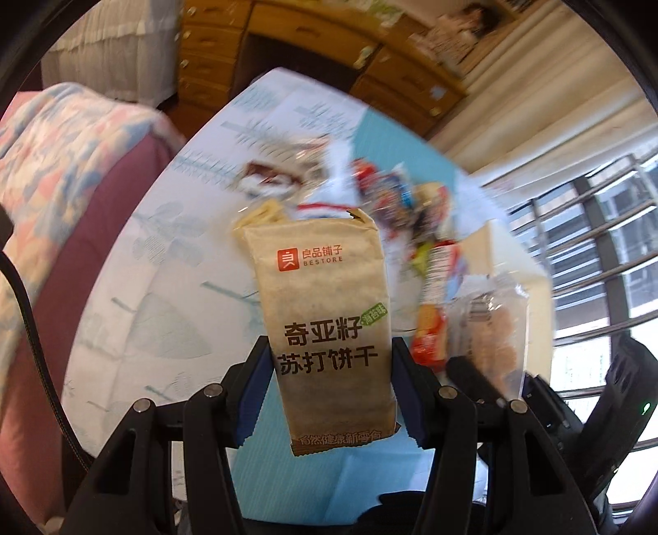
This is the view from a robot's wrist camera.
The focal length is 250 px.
[request] What's the grasp width for the beige cracker pack at (x=320, y=272), in m? Number only.
[reply] 0.054
[request] At what distance from the camera does the beige cracker pack at (x=320, y=272) appear, in m? Number only.
[reply] 0.106
